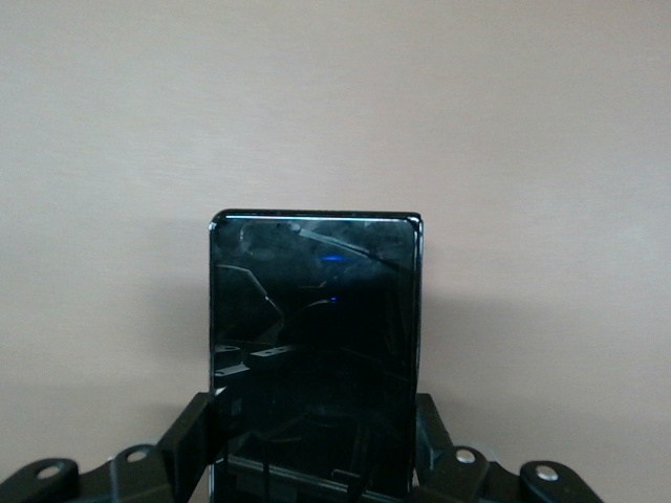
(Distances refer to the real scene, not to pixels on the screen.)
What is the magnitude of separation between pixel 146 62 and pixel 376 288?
0.135 meters

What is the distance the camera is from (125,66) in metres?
0.167

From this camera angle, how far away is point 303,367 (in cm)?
13.3

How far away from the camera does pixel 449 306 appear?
7.20 inches

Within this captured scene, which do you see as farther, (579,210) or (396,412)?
(579,210)

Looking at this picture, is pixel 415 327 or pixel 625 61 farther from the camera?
pixel 625 61

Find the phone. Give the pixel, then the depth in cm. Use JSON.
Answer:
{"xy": [315, 336], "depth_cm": 13.2}

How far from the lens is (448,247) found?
0.597 feet

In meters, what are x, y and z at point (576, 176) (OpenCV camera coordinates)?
(0.109, -0.037, 0.185)

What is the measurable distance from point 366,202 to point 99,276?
0.117 metres

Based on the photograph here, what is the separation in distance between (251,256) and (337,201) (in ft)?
0.189

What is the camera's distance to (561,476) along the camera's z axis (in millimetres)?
98

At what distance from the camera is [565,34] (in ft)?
0.597

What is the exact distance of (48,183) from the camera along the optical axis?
0.544 feet

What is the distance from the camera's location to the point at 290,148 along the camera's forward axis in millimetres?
174

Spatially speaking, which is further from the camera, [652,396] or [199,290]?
[652,396]

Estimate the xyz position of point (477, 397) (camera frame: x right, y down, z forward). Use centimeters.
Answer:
(6.4, 6.5, 18.6)

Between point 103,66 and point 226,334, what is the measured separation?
12.4 centimetres
